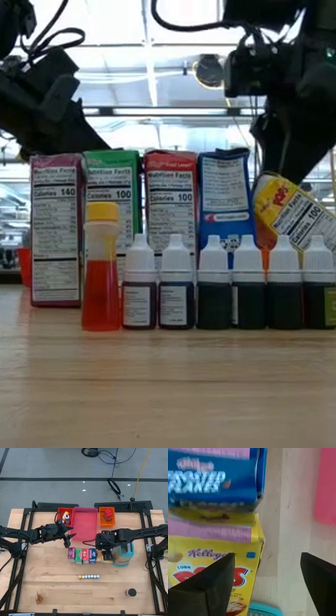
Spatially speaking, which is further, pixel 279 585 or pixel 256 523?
pixel 279 585

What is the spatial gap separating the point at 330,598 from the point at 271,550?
14.0 cm

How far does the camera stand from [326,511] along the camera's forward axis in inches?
8.61

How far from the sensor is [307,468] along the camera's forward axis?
8.47 inches

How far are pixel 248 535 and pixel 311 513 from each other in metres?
0.149

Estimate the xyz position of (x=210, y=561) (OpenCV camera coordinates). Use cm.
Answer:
(-3.1, 2.2, 11.4)

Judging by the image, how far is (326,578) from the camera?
74 millimetres

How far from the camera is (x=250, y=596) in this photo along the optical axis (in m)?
0.149

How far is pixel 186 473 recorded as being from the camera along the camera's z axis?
0.083 m

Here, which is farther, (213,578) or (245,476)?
(245,476)

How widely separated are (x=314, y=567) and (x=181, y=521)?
84 millimetres

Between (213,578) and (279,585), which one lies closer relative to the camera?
(213,578)

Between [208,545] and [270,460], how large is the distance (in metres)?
0.161

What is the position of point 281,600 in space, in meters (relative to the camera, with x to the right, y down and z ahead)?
(0.041, 0.097, 0.213)

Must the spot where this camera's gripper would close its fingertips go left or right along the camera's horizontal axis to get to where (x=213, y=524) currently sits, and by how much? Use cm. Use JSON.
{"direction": "left", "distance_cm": 3.6}

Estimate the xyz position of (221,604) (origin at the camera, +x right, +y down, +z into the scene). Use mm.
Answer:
(-15, 36, 76)

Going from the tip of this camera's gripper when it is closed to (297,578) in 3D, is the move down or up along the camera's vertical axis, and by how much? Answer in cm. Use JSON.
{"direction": "down", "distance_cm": 4.8}

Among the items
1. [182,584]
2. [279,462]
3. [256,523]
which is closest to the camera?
[182,584]

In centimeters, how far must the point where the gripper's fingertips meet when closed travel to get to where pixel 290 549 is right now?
11.4

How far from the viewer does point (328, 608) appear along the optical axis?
74mm

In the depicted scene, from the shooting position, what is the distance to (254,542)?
102mm

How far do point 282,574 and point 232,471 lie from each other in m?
0.167

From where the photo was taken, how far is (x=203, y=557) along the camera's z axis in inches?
4.36

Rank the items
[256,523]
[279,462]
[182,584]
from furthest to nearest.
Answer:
[279,462] > [256,523] > [182,584]

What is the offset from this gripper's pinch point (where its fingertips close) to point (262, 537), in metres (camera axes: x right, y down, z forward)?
(-0.004, -0.015, -0.005)

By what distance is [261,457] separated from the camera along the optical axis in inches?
3.59
